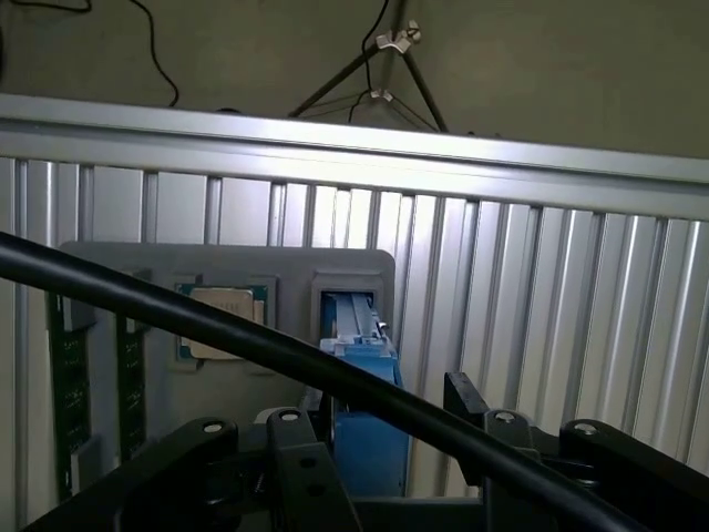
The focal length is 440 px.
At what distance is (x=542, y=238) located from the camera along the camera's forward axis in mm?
274

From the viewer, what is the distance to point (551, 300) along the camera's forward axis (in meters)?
0.277

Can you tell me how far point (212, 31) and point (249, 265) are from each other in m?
1.046

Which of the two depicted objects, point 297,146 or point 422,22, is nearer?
point 297,146

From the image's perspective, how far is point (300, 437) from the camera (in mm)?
94

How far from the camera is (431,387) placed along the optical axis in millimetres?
281

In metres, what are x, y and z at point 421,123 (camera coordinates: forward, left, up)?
(1.044, -0.162, 0.353)

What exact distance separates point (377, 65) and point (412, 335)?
2.969 ft

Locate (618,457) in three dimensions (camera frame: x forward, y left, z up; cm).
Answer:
(9.0, -5.5, -3.9)

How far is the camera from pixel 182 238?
268 mm

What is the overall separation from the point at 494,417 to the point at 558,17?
4.303 feet

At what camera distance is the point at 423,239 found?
272mm

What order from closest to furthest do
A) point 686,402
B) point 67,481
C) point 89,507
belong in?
1. point 89,507
2. point 67,481
3. point 686,402

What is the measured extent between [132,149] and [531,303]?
266mm

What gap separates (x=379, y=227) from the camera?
27.1 cm

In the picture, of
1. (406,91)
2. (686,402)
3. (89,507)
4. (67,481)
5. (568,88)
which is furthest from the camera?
(568,88)

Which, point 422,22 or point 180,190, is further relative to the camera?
point 422,22

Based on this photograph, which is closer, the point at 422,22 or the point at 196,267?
the point at 196,267

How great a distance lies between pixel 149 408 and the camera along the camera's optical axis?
271 mm

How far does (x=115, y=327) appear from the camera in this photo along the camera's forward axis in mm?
247

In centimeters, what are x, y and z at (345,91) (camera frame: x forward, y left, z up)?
(103.3, 2.2, 42.6)

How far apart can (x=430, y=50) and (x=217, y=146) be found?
101.2 cm

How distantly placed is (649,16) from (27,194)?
1.423 metres
